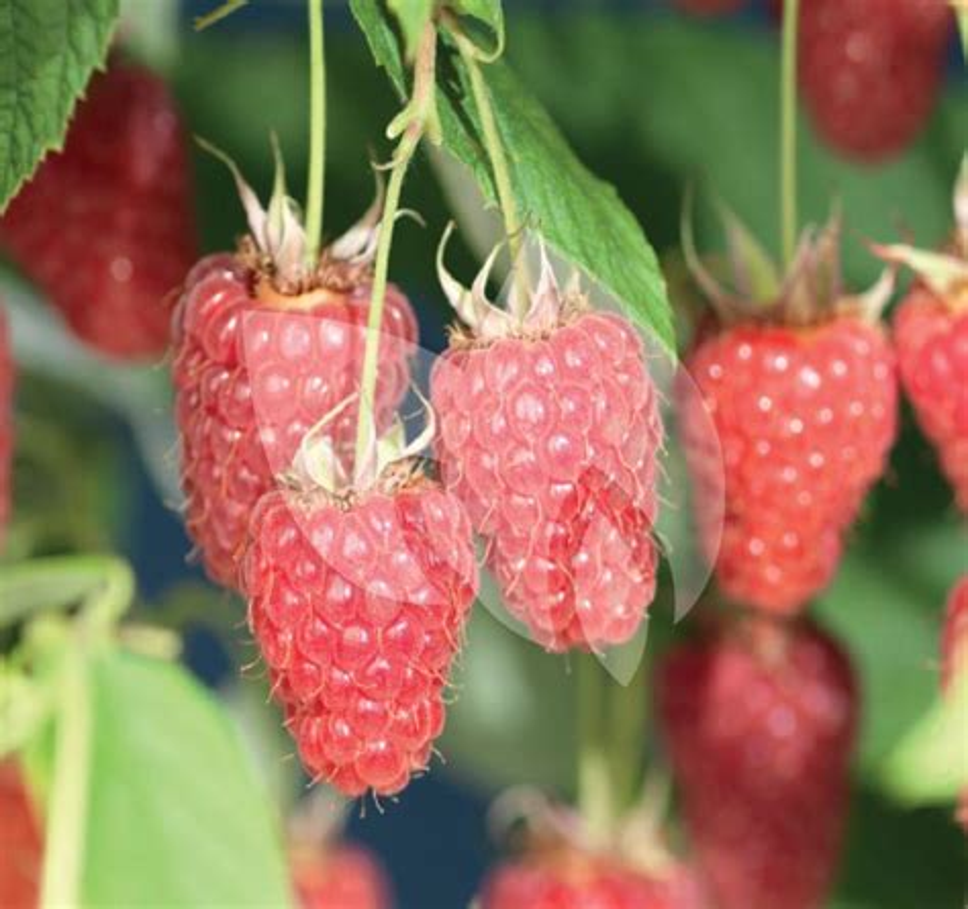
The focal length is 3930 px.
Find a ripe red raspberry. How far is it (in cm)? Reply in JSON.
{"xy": [554, 462], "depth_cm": 36.4}
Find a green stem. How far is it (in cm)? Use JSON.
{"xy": [386, 227], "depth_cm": 34.9}
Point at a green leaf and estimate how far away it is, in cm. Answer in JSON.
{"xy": [172, 797], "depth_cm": 45.0}
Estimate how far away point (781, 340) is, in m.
0.424
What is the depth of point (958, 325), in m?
0.408
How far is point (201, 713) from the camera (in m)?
0.458
